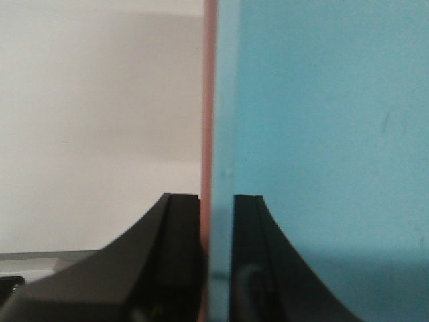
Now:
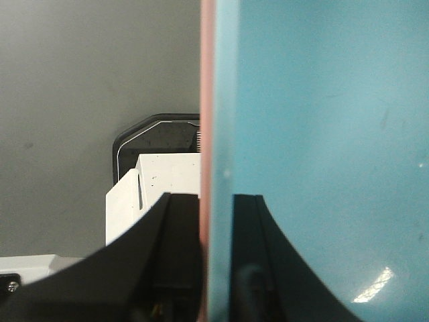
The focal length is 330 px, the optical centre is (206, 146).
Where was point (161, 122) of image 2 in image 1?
hidden
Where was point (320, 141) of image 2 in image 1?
[335, 142]
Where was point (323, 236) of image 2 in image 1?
[338, 243]
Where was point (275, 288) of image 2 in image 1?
on the gripper
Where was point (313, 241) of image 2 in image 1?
[328, 248]
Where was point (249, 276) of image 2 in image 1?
on the gripper
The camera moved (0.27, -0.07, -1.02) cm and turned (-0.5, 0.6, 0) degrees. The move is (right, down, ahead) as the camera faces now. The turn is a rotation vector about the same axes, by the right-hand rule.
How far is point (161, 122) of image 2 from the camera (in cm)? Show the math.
Match in image 1: hidden, so can't triangulate
Depth ~ 113.2 cm
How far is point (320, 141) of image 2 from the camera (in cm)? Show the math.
Match in image 1: (335, 142)
Lens distortion: small
With the camera's turn undone = (335, 142) rotated by (0.5, -0.6, 0) degrees = (331, 139)
Parallax in x = 331 - 320 = 11 px
Pixels from centre = 331 - 206 = 125 px
Depth = (focal length * move right - pixels from centre * move ahead) / parallax = (330 * 0.27 - 125 * (-1.02)) / 11 = (89.1 - (-127.5)) / 11 = 216.6 / 11 = 19.7 cm
